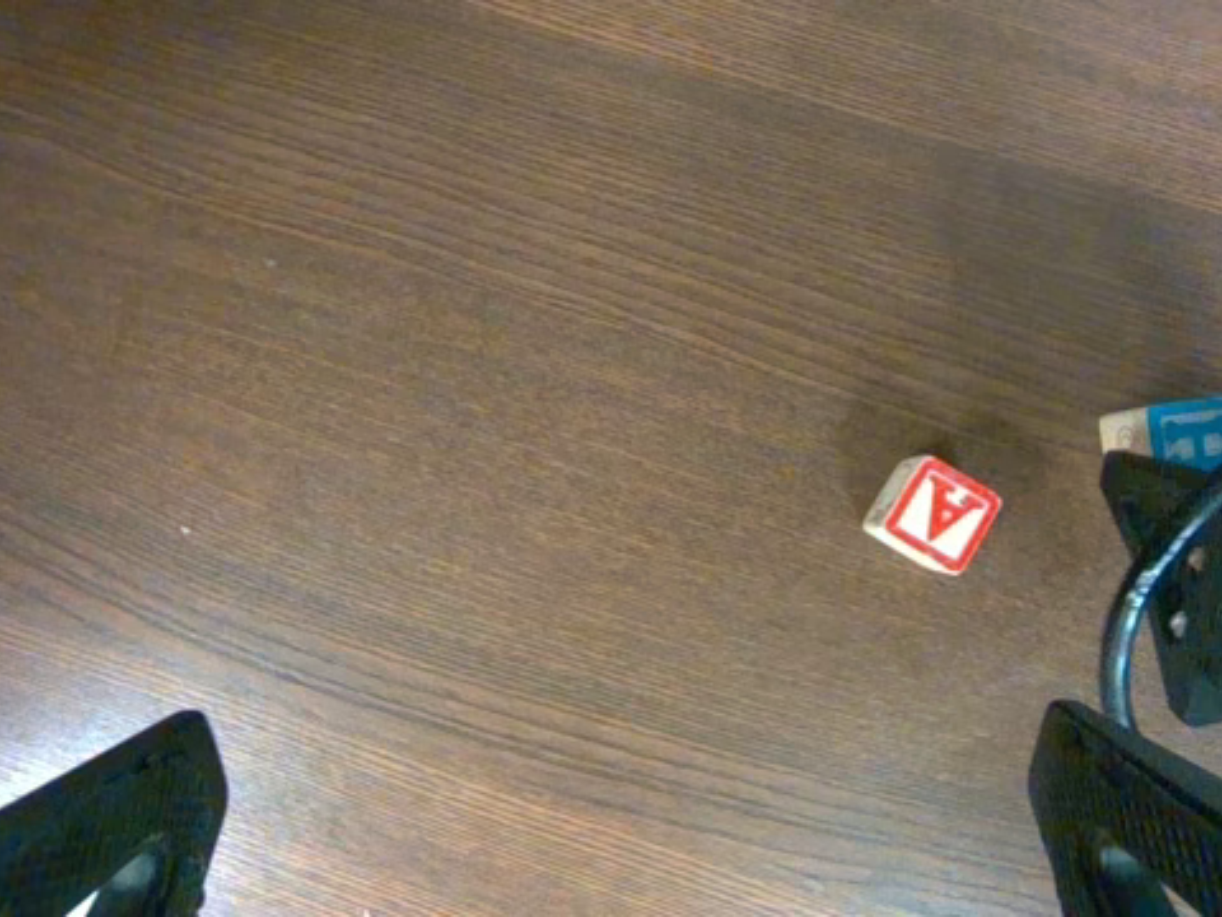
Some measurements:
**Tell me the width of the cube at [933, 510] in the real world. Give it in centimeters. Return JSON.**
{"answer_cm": 3.5}

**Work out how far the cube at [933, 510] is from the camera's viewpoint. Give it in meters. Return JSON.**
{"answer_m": 0.271}

